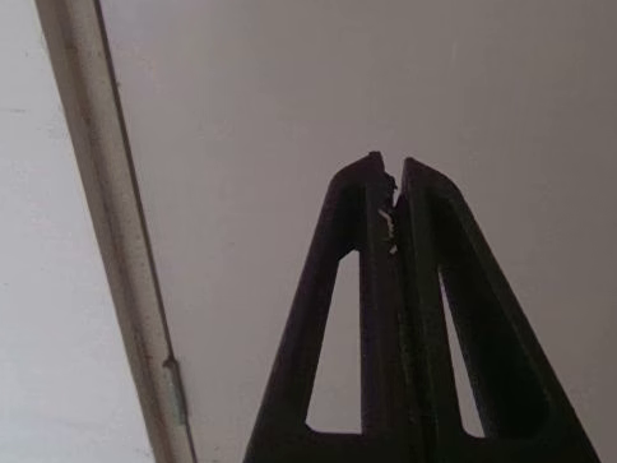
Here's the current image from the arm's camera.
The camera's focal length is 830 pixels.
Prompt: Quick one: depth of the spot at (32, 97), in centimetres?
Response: 63.0

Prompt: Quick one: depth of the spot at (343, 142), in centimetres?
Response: 66.5

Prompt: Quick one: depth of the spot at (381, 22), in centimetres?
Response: 59.4

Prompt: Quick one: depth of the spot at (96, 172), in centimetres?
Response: 70.2

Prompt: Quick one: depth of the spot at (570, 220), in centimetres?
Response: 69.7

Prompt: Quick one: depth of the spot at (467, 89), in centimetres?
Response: 62.4

